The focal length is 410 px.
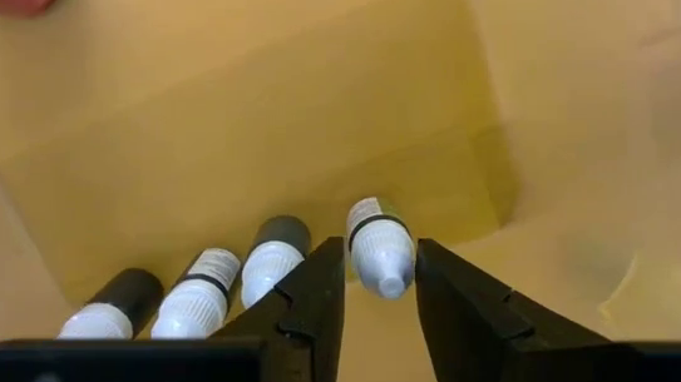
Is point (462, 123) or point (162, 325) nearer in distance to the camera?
point (162, 325)

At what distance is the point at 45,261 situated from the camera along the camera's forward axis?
14.1 centimetres

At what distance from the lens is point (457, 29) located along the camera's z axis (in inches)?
5.06

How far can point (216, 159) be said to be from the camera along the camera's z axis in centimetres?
13.5

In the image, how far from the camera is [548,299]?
5.96 inches

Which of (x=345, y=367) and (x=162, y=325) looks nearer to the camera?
(x=162, y=325)

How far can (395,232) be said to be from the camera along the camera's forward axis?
0.11m

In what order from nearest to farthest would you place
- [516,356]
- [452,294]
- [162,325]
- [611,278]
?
[516,356], [452,294], [162,325], [611,278]

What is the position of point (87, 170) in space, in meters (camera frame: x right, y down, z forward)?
(-0.083, -0.007, 0.135)

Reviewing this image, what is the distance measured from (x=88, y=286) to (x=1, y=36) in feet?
0.28

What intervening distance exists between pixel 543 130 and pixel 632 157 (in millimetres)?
35

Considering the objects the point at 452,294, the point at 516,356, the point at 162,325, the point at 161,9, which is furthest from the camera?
the point at 161,9

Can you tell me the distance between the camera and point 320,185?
5.46 inches

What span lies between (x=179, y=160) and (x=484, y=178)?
103 millimetres

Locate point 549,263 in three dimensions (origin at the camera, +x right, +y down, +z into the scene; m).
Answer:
(0.078, 0.027, 0.148)

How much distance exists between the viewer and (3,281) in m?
0.14

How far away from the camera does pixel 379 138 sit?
5.33 inches

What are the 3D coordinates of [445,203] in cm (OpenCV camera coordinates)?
(3.7, 0.4, 14.1)

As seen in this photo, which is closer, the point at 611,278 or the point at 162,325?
the point at 162,325

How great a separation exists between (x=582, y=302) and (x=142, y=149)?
168 mm

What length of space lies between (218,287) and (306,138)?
54 millimetres

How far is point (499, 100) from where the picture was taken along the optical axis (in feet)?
0.44
